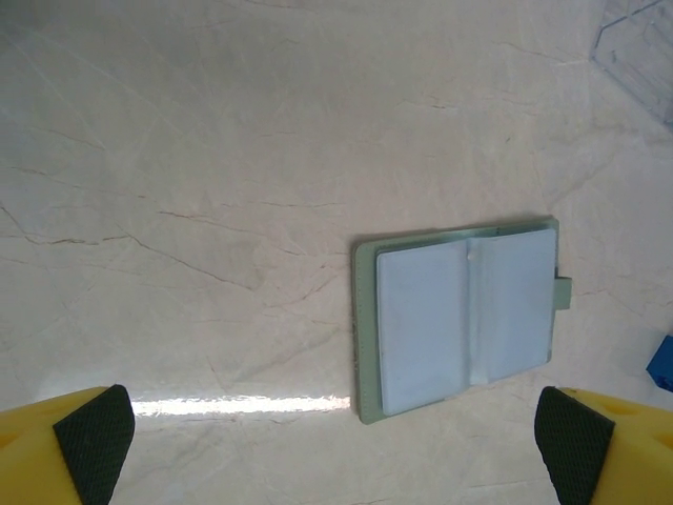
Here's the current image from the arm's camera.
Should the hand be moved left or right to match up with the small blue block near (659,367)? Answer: Right.
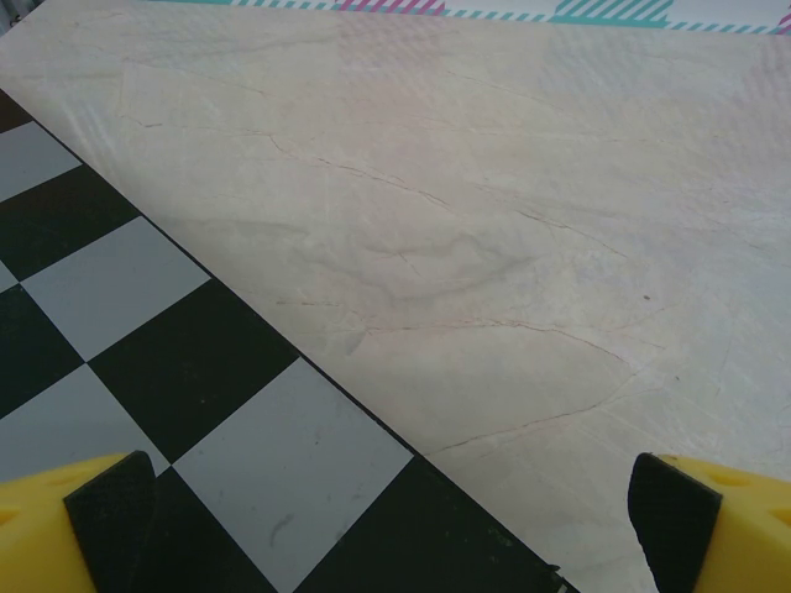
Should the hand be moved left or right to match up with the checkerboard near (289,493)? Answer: Left.
